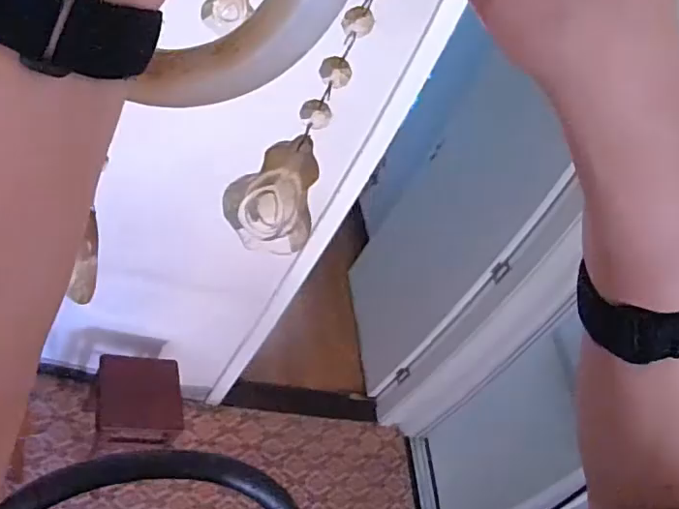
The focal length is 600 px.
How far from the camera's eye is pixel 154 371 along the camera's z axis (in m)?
2.135

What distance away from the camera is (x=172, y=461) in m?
0.626

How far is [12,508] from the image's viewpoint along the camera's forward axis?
520mm

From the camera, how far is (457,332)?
3.021 meters

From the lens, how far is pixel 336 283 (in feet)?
12.486

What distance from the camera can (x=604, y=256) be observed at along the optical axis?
0.194 m

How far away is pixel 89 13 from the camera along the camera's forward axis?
0.141 meters
